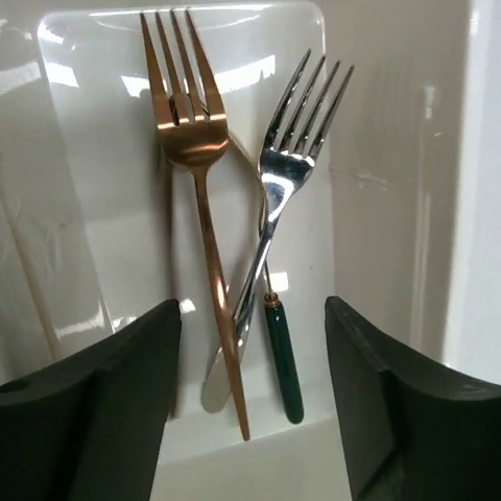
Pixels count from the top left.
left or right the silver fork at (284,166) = right
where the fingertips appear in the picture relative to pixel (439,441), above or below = above
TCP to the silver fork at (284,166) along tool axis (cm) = 7.6
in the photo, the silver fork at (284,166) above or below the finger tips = above
